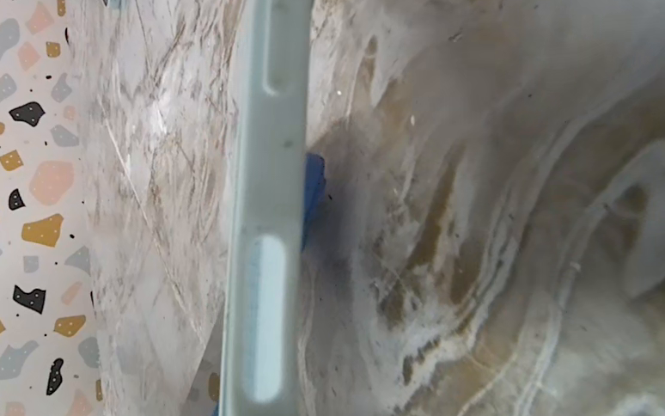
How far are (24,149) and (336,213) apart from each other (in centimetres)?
66.6

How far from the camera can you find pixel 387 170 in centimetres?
19.2

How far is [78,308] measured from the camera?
75.4cm

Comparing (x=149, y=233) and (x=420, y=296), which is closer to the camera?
(x=420, y=296)

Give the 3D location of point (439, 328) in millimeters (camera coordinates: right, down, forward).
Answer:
(30, 33, 180)

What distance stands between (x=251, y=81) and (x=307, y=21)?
0.014 meters

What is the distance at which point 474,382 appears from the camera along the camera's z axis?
170mm

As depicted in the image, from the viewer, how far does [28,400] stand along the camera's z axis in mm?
716

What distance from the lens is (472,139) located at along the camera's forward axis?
0.527 ft

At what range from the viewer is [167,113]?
385mm

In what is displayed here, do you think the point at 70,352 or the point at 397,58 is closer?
the point at 397,58

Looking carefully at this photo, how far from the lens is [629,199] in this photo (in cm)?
12.8

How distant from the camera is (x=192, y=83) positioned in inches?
13.21

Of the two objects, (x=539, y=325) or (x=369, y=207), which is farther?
(x=369, y=207)

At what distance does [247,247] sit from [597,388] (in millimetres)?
93

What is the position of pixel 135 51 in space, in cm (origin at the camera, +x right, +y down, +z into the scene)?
(-15.8, -11.7, 43.5)

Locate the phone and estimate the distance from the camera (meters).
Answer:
(281, 122), 0.090 meters

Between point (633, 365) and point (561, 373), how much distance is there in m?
0.018
